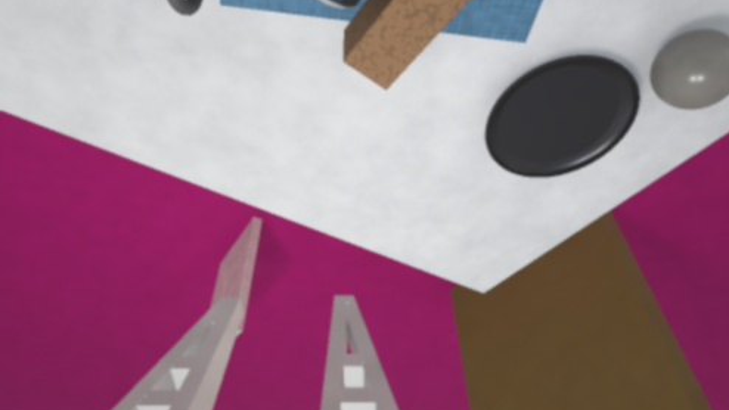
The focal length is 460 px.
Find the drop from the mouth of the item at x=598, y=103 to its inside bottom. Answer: Approximately 1 cm.
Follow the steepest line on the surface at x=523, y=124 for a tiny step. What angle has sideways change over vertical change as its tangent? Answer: Approximately 90 deg.
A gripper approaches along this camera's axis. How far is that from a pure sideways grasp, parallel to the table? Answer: Approximately 43 deg.
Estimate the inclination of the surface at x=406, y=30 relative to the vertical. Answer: Approximately 90 deg.
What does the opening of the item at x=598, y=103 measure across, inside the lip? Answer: Approximately 14 cm.
